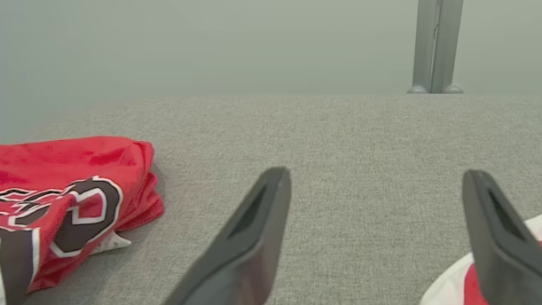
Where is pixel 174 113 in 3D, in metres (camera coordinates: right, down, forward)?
(-0.089, -0.038, 0.439)

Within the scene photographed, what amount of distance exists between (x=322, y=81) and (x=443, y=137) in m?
0.445

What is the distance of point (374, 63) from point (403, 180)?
48.4cm

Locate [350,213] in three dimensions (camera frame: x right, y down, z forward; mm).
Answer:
(51, 39, 271)

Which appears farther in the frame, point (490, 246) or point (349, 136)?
point (349, 136)

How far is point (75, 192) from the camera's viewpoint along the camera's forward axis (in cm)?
23.5

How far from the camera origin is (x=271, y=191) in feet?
0.316

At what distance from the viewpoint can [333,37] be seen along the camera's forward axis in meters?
0.722

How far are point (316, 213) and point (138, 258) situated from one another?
10.6 cm

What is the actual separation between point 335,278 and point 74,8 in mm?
685

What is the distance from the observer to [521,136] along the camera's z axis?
32.8cm

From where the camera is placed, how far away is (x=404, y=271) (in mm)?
228

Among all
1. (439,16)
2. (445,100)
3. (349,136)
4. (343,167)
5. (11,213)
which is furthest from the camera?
(439,16)

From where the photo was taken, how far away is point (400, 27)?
2.288 ft

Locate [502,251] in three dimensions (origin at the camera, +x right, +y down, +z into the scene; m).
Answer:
(0.043, 0.019, 0.074)

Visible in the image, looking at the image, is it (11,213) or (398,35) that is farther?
(398,35)

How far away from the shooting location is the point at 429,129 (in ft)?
1.161

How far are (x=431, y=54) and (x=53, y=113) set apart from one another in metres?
0.675

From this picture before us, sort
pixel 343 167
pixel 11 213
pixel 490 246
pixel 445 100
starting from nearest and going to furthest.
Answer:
pixel 490 246 < pixel 11 213 < pixel 343 167 < pixel 445 100

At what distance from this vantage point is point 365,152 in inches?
13.03

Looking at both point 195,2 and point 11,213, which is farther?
point 195,2

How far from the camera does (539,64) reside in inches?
27.29

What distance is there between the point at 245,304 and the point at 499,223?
5.2 cm
